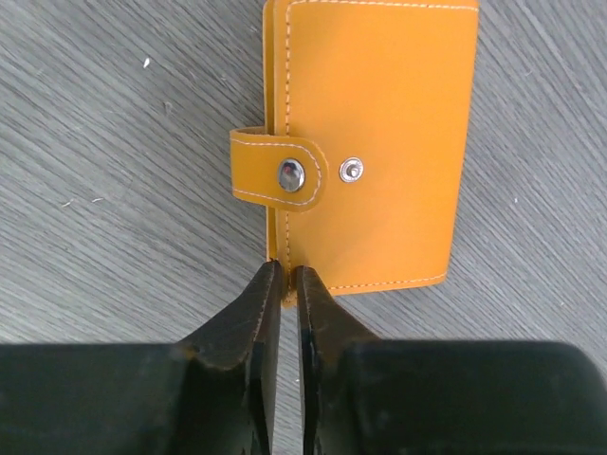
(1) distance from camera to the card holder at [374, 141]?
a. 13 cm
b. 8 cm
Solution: a. 13 cm
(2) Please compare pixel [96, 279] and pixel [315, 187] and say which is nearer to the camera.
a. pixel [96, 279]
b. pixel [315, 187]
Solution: b. pixel [315, 187]
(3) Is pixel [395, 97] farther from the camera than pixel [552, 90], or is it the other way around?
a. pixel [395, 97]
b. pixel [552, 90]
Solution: b. pixel [552, 90]
